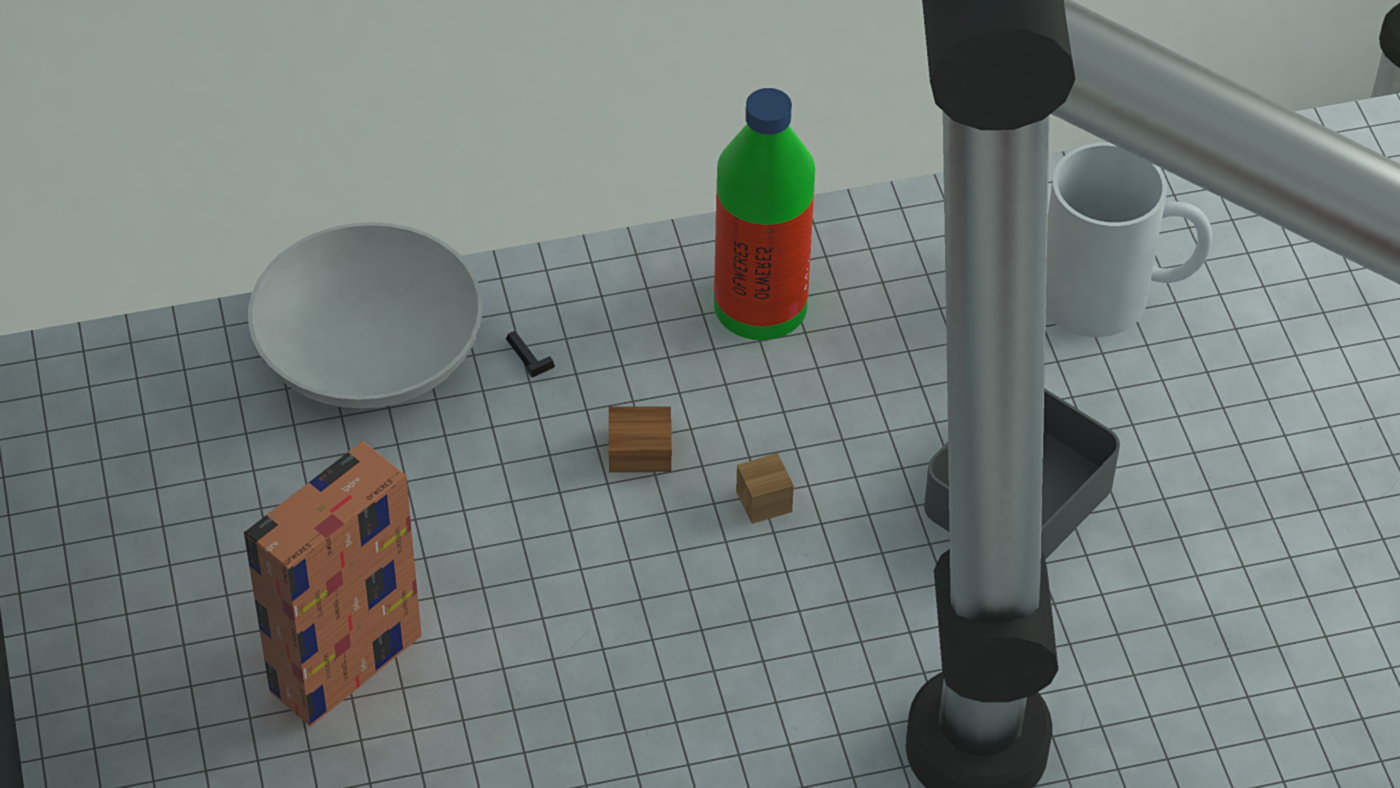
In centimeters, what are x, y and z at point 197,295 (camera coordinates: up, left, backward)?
(10.5, 53.7, -344.0)

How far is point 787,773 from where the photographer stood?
6.575 feet

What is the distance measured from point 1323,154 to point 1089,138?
6.820 feet

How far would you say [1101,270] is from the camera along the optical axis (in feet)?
7.151

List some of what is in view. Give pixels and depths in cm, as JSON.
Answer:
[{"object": "bottle", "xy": [763, 223], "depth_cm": 213.5}, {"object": "mug", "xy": [1109, 239], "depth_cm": 215.5}]

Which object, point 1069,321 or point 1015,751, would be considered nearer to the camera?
point 1015,751

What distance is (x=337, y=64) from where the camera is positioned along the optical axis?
3663mm

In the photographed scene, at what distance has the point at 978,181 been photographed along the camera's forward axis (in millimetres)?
1577

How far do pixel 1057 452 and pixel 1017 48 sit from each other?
711 millimetres

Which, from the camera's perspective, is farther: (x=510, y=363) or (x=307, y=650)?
(x=510, y=363)

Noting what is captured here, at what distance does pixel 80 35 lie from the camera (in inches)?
145.18

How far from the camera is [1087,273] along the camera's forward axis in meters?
2.185

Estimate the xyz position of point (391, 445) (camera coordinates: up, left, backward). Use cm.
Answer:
(-3.5, 20.8, -216.5)

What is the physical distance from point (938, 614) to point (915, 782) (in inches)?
5.79

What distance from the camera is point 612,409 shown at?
215.6cm

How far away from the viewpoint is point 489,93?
3.637 meters

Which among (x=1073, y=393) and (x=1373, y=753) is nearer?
(x=1373, y=753)

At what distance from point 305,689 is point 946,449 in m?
0.450
